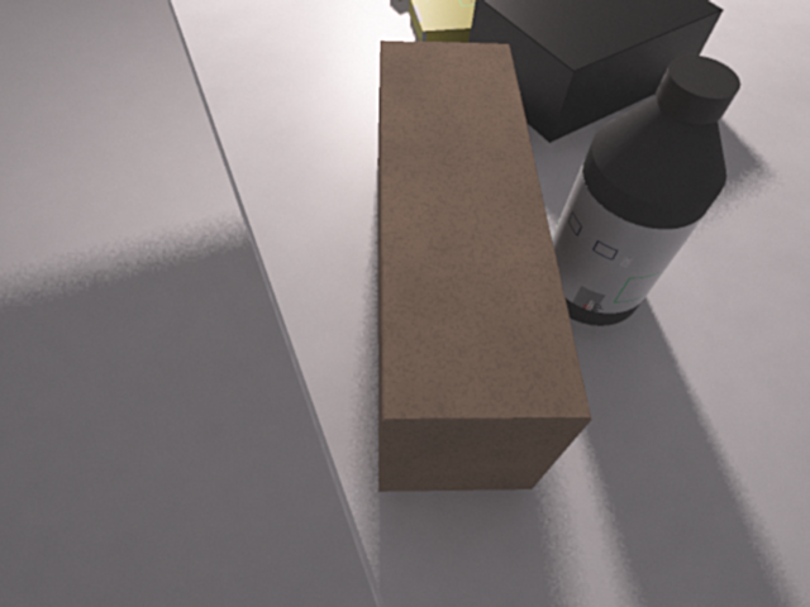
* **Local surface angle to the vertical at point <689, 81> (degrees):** 90
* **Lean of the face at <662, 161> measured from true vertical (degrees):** 34
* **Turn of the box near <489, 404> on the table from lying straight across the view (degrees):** 88
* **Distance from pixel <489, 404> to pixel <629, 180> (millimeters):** 129
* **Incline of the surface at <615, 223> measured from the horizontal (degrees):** 90
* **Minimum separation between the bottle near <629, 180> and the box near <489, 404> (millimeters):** 25
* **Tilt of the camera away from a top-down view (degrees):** 34
